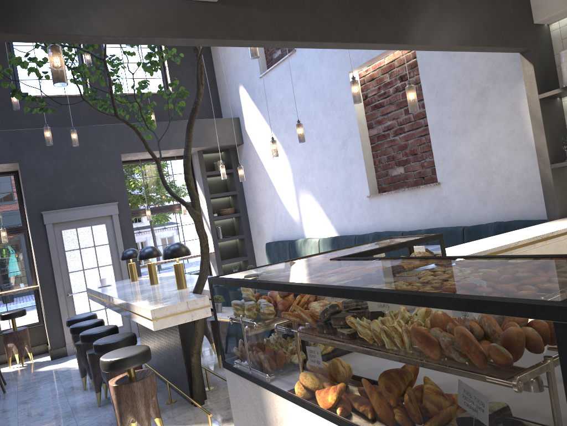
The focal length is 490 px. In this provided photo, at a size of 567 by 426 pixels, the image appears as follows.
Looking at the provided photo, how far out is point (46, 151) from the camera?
7.56 metres

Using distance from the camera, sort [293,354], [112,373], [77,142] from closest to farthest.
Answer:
1. [293,354]
2. [112,373]
3. [77,142]

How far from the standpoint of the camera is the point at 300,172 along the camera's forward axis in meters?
7.59

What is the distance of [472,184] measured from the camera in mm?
4863

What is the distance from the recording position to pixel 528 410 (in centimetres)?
95

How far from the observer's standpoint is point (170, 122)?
8539 millimetres

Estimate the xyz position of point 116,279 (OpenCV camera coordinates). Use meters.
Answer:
(-2.68, 1.00, 7.89)

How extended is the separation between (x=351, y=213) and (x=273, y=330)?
4877 mm

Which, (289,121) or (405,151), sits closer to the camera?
(405,151)

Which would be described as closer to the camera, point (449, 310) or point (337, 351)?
point (449, 310)

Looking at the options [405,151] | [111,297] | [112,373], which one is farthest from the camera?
[405,151]

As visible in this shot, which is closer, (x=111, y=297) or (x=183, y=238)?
(x=111, y=297)

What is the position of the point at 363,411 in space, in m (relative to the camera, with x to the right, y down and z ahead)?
(0.23, 0.57, 1.44)

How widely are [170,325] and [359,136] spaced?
12.3 ft

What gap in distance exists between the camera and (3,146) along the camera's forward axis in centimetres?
729

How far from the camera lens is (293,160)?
25.3 feet

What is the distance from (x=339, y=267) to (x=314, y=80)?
17.6 feet

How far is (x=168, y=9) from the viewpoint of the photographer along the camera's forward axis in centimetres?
244

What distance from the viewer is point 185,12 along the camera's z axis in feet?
8.14

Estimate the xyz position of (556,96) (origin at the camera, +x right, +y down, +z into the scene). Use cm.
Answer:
(214, -95, 385)

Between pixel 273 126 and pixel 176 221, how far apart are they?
265cm

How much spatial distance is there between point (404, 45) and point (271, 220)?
5.71 meters

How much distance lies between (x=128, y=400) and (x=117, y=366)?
0.27 metres
